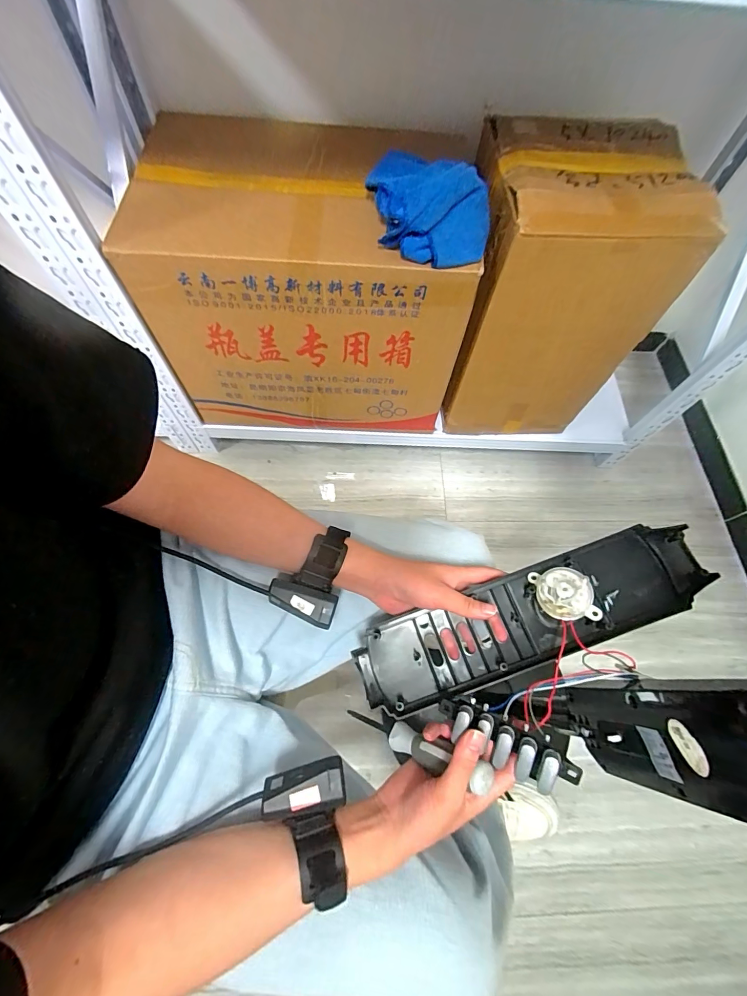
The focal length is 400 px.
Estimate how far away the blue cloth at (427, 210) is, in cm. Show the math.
Opposite edges: (367, 190), (488, 191)
Real span ≈ 18.6 cm
Apparent span = √((488 - 367)² + (191 - 190)²) = 121 px
Depth = focal length × real span / apparent span = 400 × 18.6 / 121 = 61.5 cm
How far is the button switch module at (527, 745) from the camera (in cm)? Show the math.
Opposite edges: (441, 702), (581, 777)
Real span ≈ 13.4 cm
Apparent span = √((581 - 441)² + (777 - 702)²) = 159 px
Depth = focal length × real span / apparent span = 400 × 13.4 / 159 = 33.7 cm
